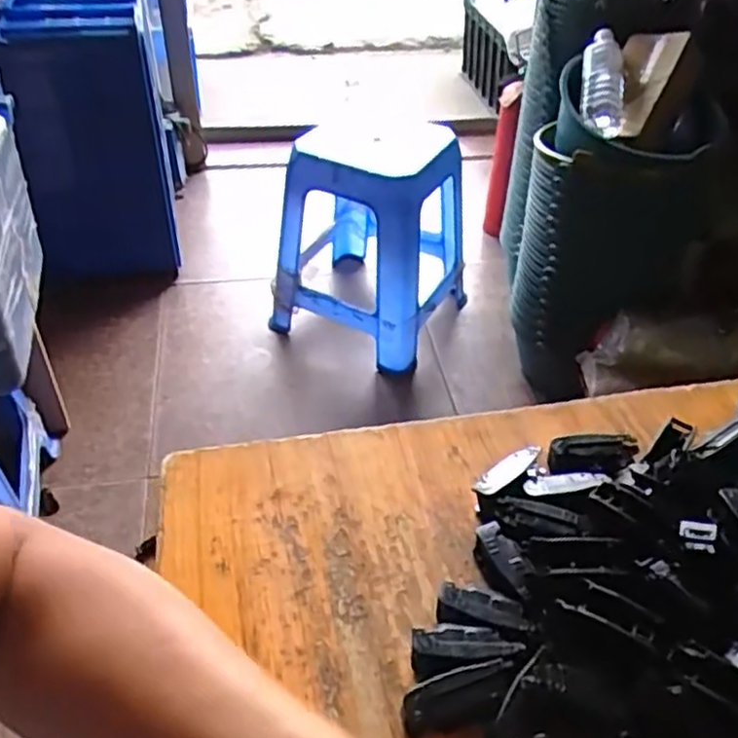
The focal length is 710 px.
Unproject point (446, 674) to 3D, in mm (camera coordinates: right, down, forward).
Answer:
(32, 127, 300)

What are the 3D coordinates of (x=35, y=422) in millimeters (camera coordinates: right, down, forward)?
(-578, 91, 1253)

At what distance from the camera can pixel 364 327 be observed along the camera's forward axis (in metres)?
1.543

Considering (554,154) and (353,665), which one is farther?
(554,154)

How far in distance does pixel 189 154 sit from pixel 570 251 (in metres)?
1.226

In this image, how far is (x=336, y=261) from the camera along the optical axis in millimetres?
1854

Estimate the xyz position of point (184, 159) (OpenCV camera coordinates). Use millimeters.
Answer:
(-526, -599, 2027)

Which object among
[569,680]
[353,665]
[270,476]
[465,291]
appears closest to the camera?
[569,680]

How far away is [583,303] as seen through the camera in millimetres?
1349

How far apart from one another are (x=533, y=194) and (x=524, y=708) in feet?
4.017

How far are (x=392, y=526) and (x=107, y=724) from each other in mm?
161

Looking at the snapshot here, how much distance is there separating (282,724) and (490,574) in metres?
0.145

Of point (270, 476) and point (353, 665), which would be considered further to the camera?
point (270, 476)

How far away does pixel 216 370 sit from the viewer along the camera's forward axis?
159.4 cm

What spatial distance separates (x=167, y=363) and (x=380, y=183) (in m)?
0.650

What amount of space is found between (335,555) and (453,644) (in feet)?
0.250

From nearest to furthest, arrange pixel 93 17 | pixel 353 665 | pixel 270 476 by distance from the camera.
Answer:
1. pixel 353 665
2. pixel 270 476
3. pixel 93 17

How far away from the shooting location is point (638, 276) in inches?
51.96

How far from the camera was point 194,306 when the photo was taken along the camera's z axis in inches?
64.93

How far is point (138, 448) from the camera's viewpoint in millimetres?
1329

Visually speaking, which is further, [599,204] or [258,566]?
[599,204]

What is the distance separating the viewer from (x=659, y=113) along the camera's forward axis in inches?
45.70

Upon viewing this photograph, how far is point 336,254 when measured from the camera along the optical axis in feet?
5.935
